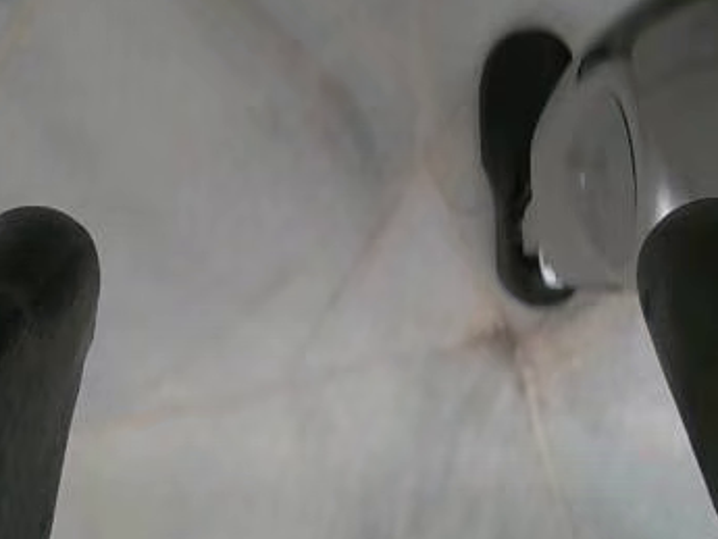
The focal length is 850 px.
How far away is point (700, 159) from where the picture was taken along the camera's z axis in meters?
0.20

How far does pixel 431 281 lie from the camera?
597mm

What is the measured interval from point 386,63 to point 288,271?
159 mm

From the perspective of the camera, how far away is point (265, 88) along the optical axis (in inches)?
22.28

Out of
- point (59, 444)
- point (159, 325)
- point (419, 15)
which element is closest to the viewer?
point (59, 444)

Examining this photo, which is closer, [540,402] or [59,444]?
[59,444]

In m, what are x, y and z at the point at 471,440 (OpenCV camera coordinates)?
(0.080, 0.122, 0.624)

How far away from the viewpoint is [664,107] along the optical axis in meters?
0.22

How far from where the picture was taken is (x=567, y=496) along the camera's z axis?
2.074ft

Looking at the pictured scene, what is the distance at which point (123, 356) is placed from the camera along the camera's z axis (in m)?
0.61

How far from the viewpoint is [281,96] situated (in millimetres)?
567

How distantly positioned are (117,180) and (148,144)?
0.03 meters

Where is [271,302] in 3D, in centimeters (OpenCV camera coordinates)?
(-6.3, 2.3, 60.2)

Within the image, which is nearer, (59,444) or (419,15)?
(59,444)

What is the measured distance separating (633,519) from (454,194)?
27.2 centimetres

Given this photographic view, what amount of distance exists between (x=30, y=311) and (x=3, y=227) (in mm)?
19

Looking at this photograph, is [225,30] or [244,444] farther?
[244,444]

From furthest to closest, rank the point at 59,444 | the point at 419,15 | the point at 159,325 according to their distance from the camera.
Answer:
the point at 159,325 → the point at 419,15 → the point at 59,444

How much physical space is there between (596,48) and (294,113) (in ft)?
1.01

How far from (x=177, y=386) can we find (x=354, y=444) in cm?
13.5

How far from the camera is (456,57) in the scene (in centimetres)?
56.0

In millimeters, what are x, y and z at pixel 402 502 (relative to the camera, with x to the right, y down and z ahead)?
(31, 170, 636)

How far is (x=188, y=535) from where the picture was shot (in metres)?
0.65
